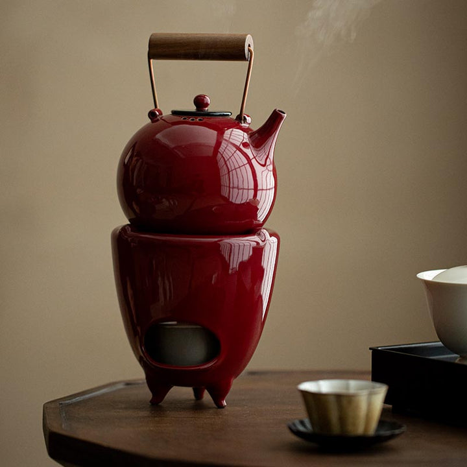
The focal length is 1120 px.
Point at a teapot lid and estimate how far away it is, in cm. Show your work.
Pixel: (202, 109)
Opposite edges: (172, 110), (231, 112)
Apparent size = sqrt((231 - 172)^2 + (112 - 110)^2) = 59 px
Actual size: about 5.1 cm
Distance = focal length * actual size / apparent size = 1120 * 5.1 / 59 = 96.8 cm
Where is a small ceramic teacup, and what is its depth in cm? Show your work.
Pixel: (344, 405)
Opposite edges: (303, 401), (382, 408)
Apparent size = sqrt((382 - 303)^2 + (408 - 401)^2) = 79 px
Actual size: about 5.7 cm
Distance = focal length * actual size / apparent size = 1120 * 5.7 / 79 = 80.8 cm
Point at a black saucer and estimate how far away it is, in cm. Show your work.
Pixel: (346, 440)
Opposite edges: (289, 429), (402, 432)
Apparent size = sqrt((402 - 289)^2 + (432 - 429)^2) = 113 px
Actual size: about 8.1 cm
Distance = focal length * actual size / apparent size = 1120 * 8.1 / 113 = 80.3 cm
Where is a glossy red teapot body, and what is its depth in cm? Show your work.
Pixel: (199, 172)
Opposite edges: (117, 183), (273, 162)
Apparent size = sqrt((273 - 117)^2 + (183 - 162)^2) = 157 px
Actual size: about 13.0 cm
Distance = focal length * actual size / apparent size = 1120 * 13.0 / 157 = 92.7 cm
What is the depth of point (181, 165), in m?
0.91
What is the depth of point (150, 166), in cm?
92.1
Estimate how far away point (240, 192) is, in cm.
92.5
